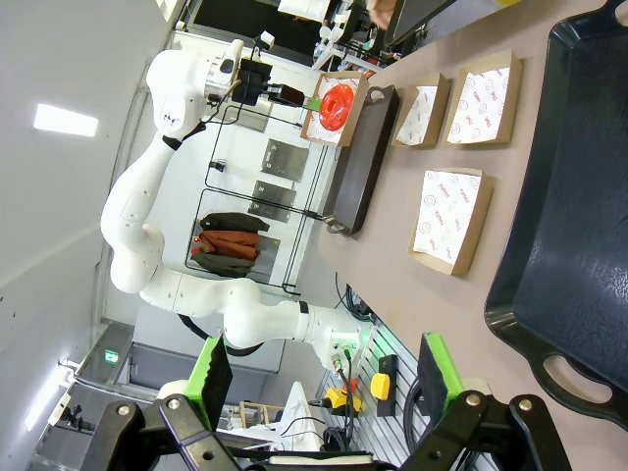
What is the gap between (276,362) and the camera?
446.6 cm

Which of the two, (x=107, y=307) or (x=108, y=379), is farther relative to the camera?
(x=107, y=307)

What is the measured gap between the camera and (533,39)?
37.8cm

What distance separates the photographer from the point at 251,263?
13.313 feet

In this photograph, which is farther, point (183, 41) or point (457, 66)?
point (183, 41)

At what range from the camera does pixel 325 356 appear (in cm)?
99.8

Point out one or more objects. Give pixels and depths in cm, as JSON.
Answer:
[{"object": "black handled tray", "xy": [579, 217], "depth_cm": 28.6}]

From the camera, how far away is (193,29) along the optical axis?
3728 millimetres

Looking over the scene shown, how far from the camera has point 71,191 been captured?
2541 millimetres

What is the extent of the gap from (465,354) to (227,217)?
372.3 centimetres

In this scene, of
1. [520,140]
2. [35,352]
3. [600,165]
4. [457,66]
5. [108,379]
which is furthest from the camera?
[108,379]

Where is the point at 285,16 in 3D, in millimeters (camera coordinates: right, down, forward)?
(-383, -2931, 3915)

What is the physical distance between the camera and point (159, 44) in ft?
11.414

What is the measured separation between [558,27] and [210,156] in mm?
4031

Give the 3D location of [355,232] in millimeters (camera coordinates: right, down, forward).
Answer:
(99, -29, 860)

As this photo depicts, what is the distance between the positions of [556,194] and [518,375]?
199mm

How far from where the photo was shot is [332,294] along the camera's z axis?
3.293 m

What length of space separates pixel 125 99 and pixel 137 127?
1.812 feet
